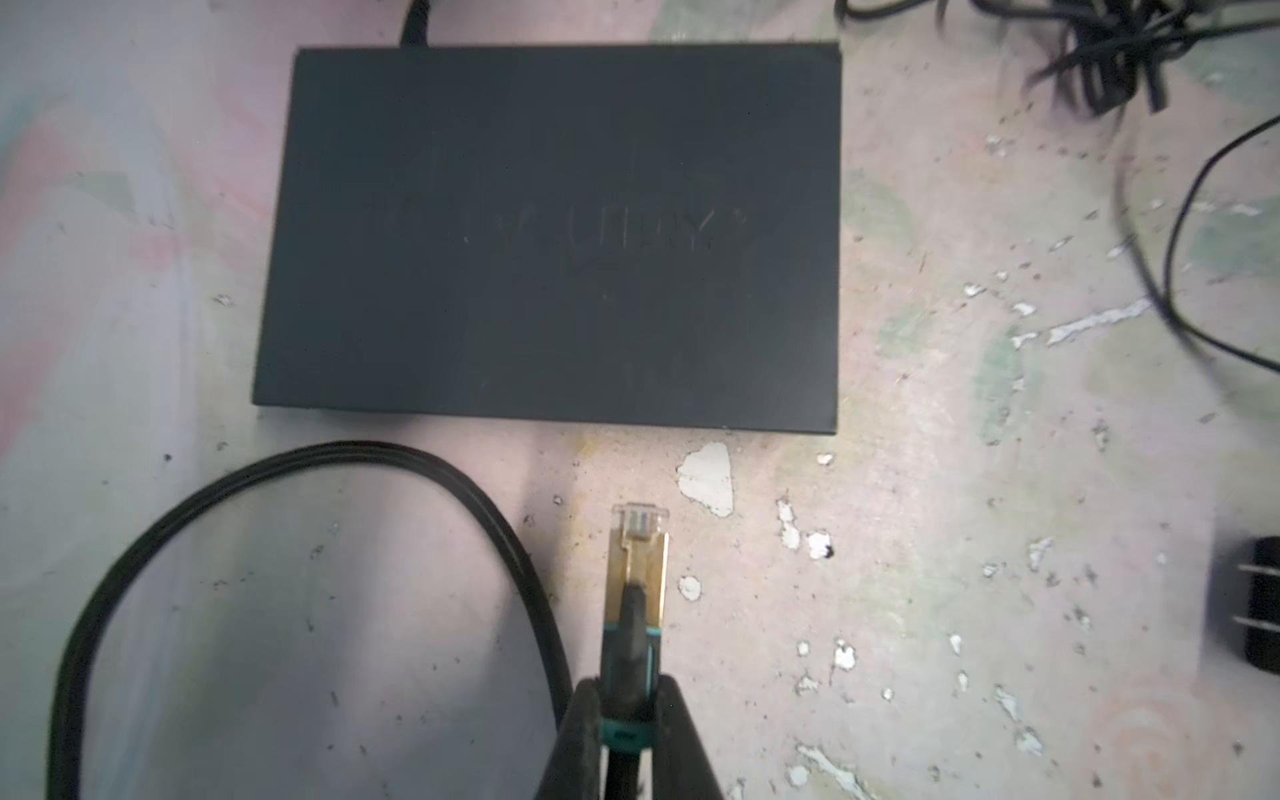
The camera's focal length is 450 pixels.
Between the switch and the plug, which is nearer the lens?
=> plug
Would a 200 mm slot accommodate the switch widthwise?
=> yes
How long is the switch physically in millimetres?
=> 159
